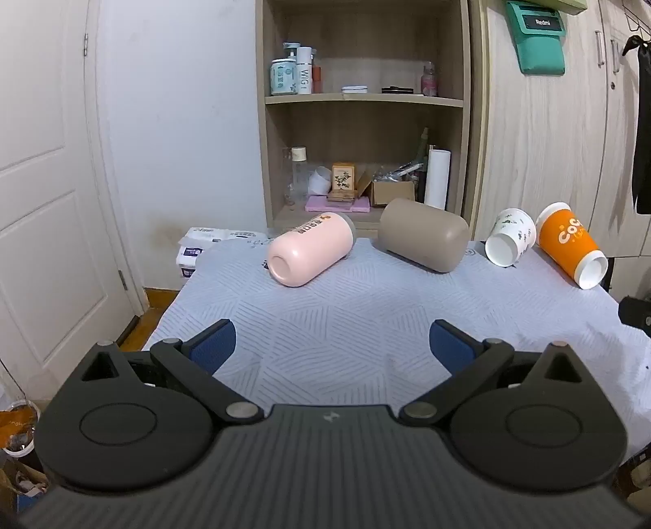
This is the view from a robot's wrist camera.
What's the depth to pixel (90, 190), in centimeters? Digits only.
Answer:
96
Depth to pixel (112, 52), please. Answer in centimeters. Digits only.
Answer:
81
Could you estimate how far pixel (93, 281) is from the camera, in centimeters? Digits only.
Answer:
101
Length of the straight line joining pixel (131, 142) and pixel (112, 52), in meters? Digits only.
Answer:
0.43
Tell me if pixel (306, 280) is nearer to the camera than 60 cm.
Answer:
Yes.
